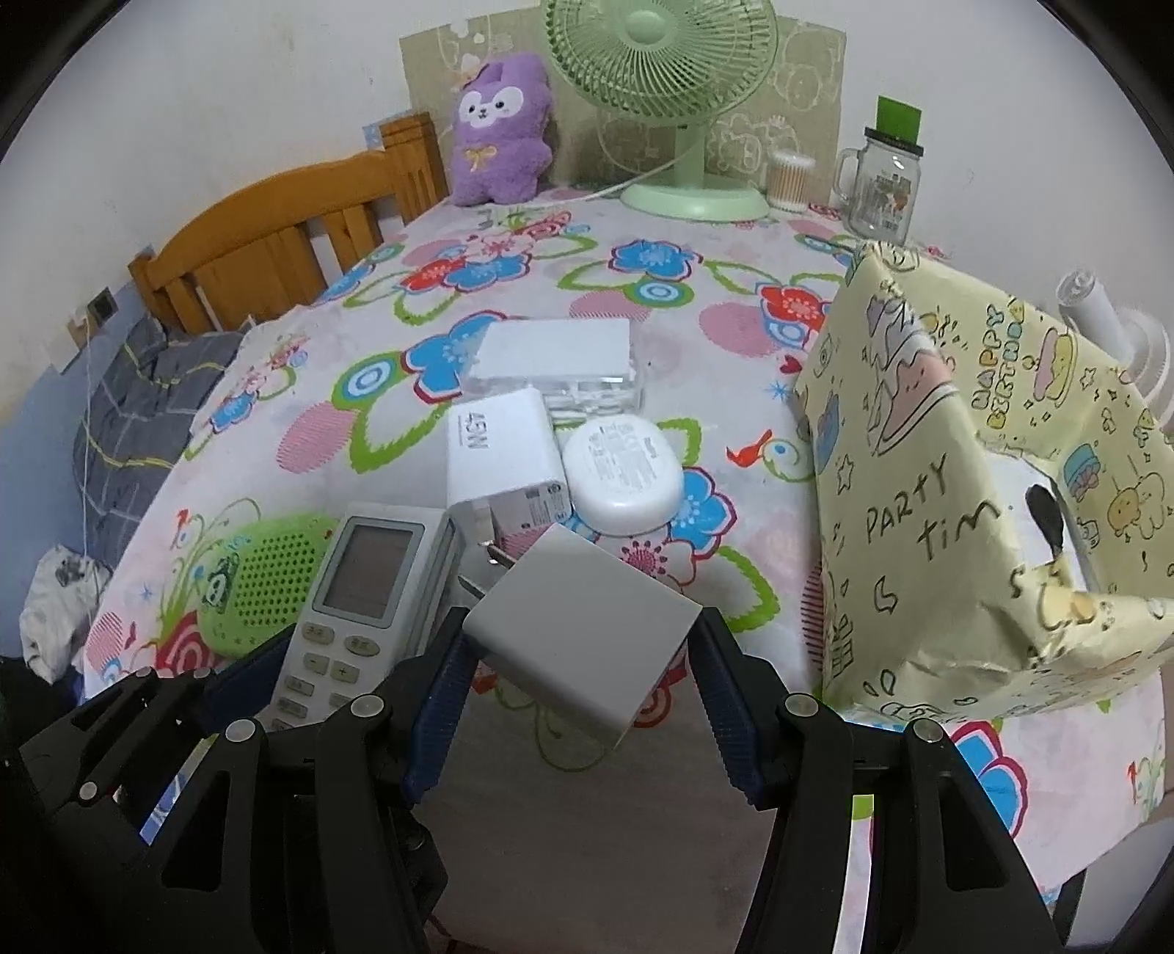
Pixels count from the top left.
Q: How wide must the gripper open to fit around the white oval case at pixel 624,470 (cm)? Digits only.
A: 4.4
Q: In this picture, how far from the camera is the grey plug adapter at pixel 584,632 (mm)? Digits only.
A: 101
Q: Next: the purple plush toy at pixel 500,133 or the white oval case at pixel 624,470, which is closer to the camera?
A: white oval case
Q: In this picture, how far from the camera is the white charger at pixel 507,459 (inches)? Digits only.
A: 6.7
